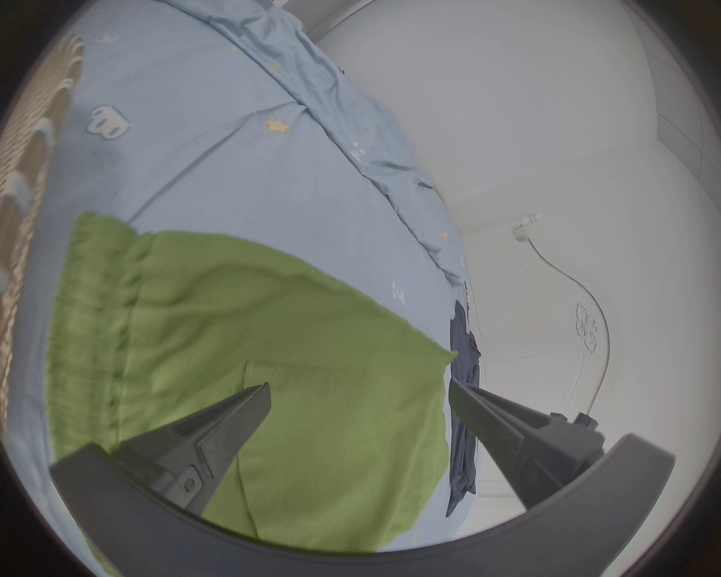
### Which is further off, pixel (x=382, y=225) or pixel (x=291, y=215)? Answer in a sentence.
Of pixel (x=382, y=225) and pixel (x=291, y=215), the more remote from the camera is pixel (x=382, y=225).

### Which is further off, pixel (x=528, y=276) or pixel (x=217, y=179)? Answer in a sentence.
Of pixel (x=528, y=276) and pixel (x=217, y=179), the more remote from the camera is pixel (x=528, y=276).

### Which is further off, pixel (x=511, y=363) or pixel (x=216, y=305)? Answer in a sentence.
Of pixel (x=511, y=363) and pixel (x=216, y=305), the more remote from the camera is pixel (x=511, y=363).

### How far is pixel (x=528, y=276) away from pixel (x=291, y=215) in mm? Tell me briefly.
Straight-line distance, pixel (x=528, y=276) to pixel (x=291, y=215): 1113 mm.

### What depth does the camera see pixel (x=513, y=214) at in mm? Answer in a sentence.
Pixel (x=513, y=214) lies at roughly 1048 mm from the camera.

